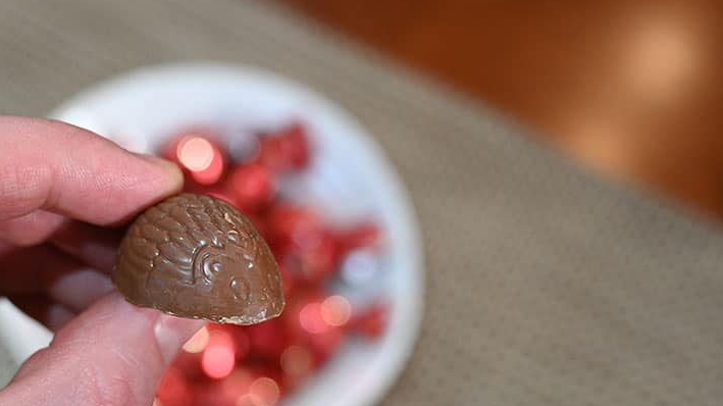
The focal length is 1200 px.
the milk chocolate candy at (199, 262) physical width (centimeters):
2.6
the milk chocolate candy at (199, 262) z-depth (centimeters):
25.6
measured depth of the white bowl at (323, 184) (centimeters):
39.9
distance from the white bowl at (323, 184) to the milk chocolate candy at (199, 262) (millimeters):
151
